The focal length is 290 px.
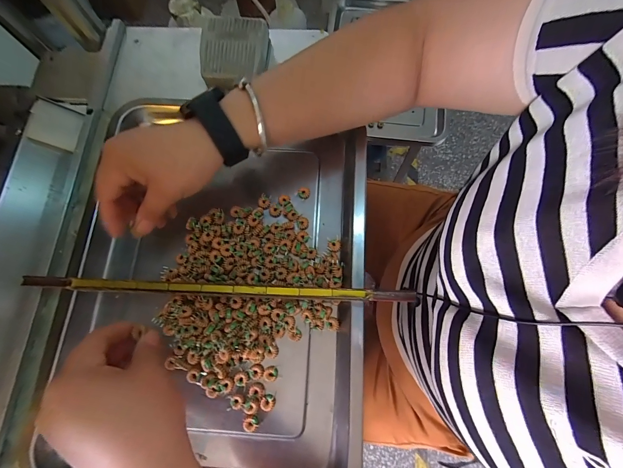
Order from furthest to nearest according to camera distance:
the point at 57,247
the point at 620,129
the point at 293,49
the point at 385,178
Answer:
1. the point at 385,178
2. the point at 293,49
3. the point at 57,247
4. the point at 620,129

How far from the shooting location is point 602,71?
0.528ft

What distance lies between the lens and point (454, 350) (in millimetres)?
198

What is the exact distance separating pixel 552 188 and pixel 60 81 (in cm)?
54.1

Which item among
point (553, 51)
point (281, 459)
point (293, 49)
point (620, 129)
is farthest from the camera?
point (293, 49)

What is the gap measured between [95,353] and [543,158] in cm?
32.0

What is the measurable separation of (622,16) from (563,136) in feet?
0.193

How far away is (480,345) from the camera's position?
18.6 centimetres

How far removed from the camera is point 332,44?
25.6cm

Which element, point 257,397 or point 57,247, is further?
point 57,247

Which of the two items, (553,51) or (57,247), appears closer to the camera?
(553,51)

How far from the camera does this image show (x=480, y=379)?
0.178m

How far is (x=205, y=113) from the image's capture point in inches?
9.19

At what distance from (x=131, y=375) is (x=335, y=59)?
294 millimetres

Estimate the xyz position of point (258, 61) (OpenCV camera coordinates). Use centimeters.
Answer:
(-6.3, -20.5, 34.8)

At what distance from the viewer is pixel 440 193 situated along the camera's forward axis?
0.502 meters

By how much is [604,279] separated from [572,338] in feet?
0.115

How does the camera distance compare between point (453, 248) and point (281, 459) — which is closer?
point (453, 248)

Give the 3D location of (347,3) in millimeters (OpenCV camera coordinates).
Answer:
(91, -579, 736)

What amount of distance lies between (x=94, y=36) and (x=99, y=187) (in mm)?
297

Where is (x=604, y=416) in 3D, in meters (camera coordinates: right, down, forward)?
(0.135, 0.084, 0.135)

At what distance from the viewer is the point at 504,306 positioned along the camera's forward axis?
7.25 inches

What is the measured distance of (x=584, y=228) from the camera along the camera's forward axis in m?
0.160
